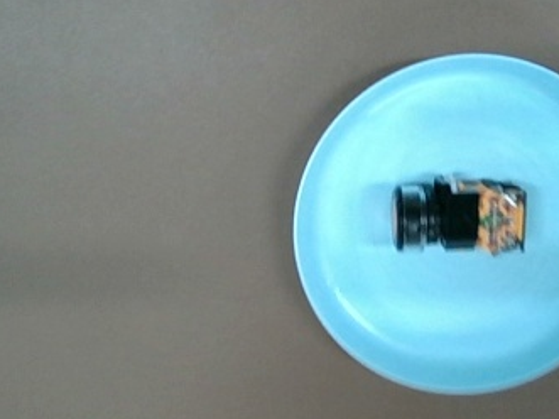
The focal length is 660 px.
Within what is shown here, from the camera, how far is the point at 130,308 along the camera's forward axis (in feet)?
1.27

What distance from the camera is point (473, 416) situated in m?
0.38

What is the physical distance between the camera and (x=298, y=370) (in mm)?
386

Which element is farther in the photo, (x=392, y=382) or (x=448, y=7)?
(x=392, y=382)

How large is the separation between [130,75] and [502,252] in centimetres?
22.0

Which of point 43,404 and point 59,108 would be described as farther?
point 43,404

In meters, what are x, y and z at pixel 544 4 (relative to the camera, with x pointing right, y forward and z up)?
(0.136, 0.324, 0.106)

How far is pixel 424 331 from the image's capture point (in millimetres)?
366

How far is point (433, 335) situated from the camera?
1.202 feet

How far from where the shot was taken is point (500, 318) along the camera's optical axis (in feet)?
1.18

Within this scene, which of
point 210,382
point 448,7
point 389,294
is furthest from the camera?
point 210,382

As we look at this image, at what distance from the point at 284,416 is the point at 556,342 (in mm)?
167

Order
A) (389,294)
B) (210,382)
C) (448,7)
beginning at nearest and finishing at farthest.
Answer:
(448,7), (389,294), (210,382)

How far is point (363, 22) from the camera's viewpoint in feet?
1.11

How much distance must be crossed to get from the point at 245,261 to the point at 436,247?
0.352ft

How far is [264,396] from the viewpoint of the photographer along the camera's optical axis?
0.39 meters

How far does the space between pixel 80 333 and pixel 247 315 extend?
98 mm

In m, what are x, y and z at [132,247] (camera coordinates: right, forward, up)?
(-0.080, 0.380, -0.022)

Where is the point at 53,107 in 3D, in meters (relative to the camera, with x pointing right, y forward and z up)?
(-0.117, 0.367, 0.053)

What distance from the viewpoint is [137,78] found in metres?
0.36

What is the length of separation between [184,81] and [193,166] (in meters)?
0.04

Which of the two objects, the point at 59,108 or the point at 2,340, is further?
the point at 2,340

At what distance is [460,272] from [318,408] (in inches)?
4.70
